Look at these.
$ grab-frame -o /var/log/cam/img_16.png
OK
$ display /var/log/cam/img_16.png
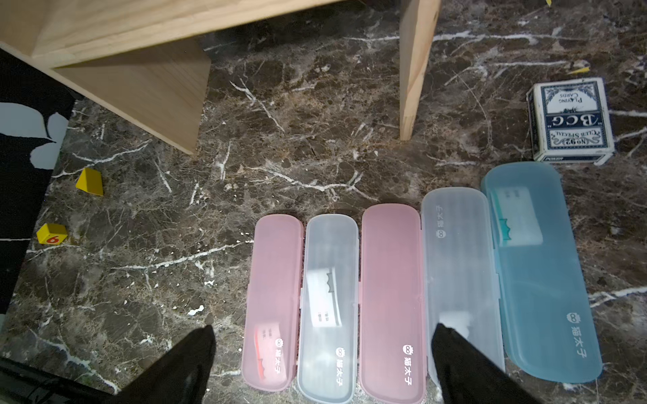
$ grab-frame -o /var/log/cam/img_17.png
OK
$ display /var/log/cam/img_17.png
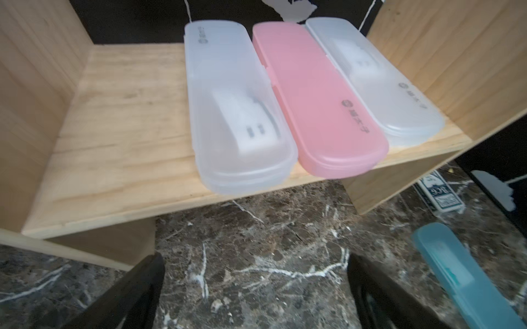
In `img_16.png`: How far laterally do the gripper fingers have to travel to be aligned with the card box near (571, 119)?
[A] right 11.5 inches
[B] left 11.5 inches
A
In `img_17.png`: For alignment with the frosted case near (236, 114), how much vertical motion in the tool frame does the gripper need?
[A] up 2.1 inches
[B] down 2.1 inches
A
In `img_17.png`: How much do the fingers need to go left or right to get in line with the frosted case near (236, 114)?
Left 0.7 inches
